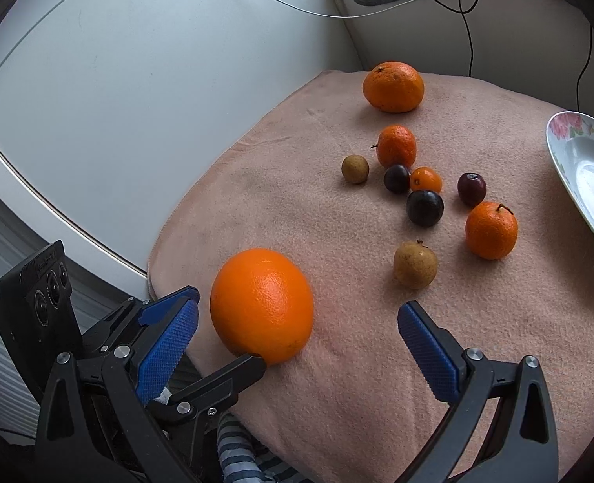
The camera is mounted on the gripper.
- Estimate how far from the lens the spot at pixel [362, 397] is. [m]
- 0.113 meters
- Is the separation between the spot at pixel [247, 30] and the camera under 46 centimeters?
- Yes
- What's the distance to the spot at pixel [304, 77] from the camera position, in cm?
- 36.8 centimeters
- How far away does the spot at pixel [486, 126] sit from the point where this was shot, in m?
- 0.168 meters
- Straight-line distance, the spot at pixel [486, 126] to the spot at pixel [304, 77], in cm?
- 32.6 centimeters
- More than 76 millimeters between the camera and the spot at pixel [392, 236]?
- Yes
